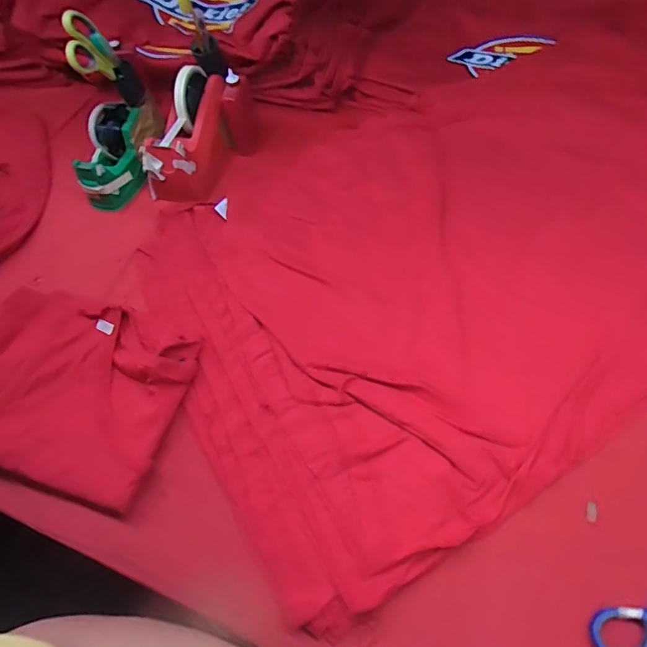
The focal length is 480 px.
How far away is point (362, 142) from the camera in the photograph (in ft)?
2.296

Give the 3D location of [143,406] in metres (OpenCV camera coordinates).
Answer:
(-0.192, 0.088, 0.510)

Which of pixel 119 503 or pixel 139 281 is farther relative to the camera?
pixel 139 281

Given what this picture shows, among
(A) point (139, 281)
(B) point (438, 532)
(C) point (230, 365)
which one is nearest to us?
(B) point (438, 532)

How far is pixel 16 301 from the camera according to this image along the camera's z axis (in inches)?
22.47

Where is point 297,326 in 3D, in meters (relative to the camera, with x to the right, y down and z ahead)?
(-0.031, 0.003, 0.560)

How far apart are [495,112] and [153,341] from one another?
22.02 inches

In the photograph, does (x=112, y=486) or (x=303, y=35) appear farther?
(x=303, y=35)

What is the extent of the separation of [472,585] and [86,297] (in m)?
0.544

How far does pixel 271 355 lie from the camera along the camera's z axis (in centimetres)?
54.0

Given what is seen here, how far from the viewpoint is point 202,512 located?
467 millimetres

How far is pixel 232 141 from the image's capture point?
70.7 centimetres

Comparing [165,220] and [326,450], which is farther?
[165,220]

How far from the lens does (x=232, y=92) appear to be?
656 millimetres

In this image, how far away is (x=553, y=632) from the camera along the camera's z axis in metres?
0.395

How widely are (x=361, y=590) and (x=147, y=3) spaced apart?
0.948m

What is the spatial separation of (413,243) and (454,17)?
18.04 inches

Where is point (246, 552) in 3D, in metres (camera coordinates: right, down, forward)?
(-0.071, 0.212, 0.443)

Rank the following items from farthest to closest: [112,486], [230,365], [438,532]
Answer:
[230,365]
[112,486]
[438,532]

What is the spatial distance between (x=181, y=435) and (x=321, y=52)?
57.8 cm

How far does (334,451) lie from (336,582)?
0.379ft

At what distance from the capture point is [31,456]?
19.53 inches

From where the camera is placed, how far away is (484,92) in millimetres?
710
